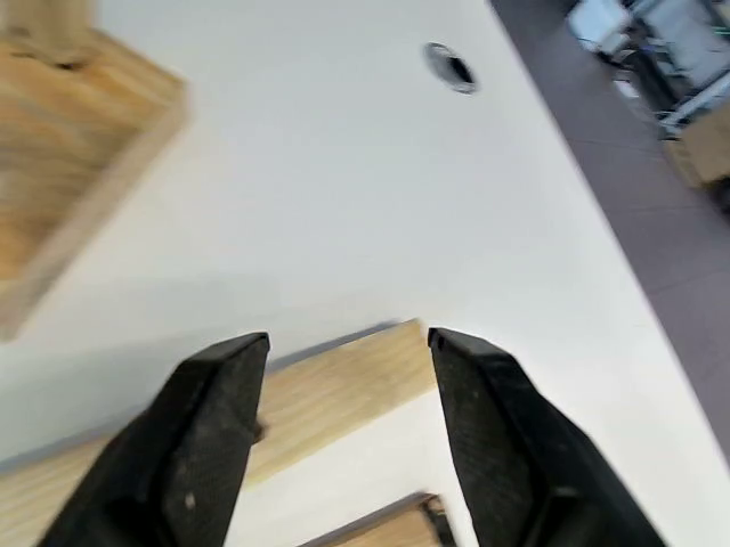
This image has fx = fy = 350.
The distance between the lens and the spot at pixel (411, 501) is 16 centimetres.
Relative to the spot at pixel (18, 343), the spot at pixel (373, 313) is further back by 7 centimetres.
Of the two, the spot at pixel (452, 400) and the spot at pixel (286, 315), the one nearest the camera is the spot at pixel (452, 400).
From the lens, the spot at pixel (256, 334) is about 10 centimetres away.
The image puts the spot at pixel (367, 500) at a depth of 16 centimetres.
